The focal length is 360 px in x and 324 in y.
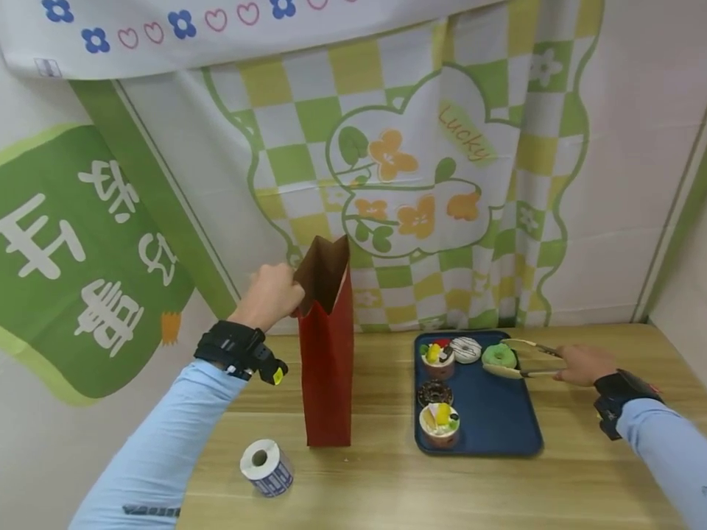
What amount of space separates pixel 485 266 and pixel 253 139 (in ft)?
1.68

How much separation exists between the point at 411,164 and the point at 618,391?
0.46 metres

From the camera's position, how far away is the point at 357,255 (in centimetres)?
72.3

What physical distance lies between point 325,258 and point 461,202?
11.09 inches

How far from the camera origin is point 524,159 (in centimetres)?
61.4

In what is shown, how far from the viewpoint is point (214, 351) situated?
0.40 metres

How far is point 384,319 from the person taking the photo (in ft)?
2.85

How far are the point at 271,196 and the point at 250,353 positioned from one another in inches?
13.67

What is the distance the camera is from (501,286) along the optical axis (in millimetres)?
839

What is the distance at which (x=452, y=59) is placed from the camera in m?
0.52

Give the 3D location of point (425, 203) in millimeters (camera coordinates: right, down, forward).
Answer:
(127, -122, 636)

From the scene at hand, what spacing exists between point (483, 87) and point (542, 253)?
0.36 metres

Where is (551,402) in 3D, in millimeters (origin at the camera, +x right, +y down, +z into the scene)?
(374, 289, 667)

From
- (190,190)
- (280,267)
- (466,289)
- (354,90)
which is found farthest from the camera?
(466,289)

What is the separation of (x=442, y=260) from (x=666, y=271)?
0.45m

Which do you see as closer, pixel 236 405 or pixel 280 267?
pixel 280 267

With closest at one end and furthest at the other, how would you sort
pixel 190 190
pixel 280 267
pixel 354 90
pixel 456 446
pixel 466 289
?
pixel 280 267, pixel 354 90, pixel 456 446, pixel 190 190, pixel 466 289

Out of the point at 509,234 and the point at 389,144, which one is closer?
the point at 389,144

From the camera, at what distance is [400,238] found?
67.7cm

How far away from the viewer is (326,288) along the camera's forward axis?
0.69 metres

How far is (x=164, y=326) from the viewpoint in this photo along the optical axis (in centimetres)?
72.0

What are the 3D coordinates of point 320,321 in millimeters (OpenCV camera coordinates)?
(-44, 84, 481)

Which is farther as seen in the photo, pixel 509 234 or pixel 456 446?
pixel 509 234
